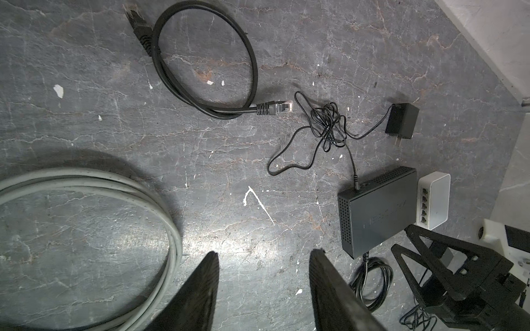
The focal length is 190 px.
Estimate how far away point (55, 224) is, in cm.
17.6
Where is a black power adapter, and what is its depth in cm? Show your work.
Pixel: (402, 120)
Endpoints: (395, 144), (406, 102)
Size in the image = √((406 - 395)² + (144 - 102)²) = 43 px
Physical size ≈ 7.3 cm
Distance from the camera = focal length · physical size / size in the image = 190 · 7.3 / 43 = 32.3 cm
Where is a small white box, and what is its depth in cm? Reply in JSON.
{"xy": [434, 197], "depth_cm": 37.5}
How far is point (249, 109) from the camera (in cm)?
21.3
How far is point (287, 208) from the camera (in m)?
0.271
